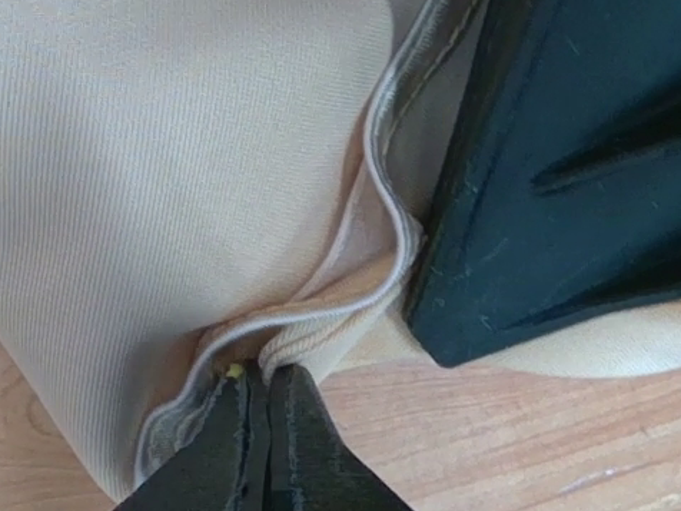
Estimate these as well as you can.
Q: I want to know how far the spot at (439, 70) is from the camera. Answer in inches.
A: 5.7 inches
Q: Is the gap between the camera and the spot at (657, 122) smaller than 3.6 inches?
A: no
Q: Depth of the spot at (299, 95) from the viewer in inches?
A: 5.6 inches
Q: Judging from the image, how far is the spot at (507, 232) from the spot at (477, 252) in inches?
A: 0.2 inches
